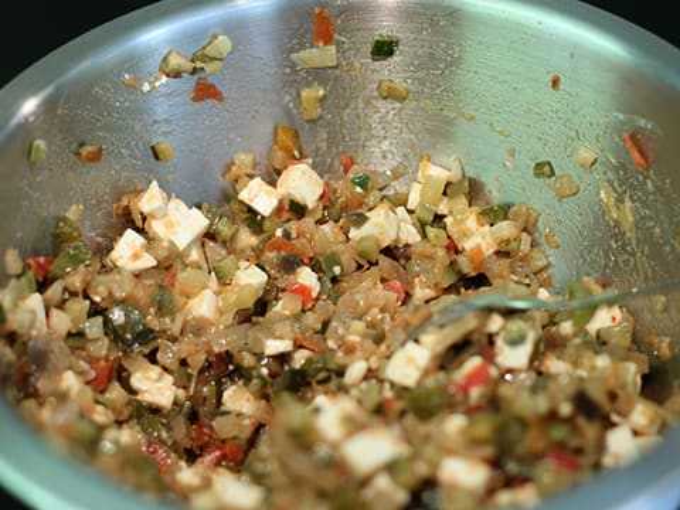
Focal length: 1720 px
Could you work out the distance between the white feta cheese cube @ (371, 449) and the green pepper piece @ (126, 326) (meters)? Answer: 0.13
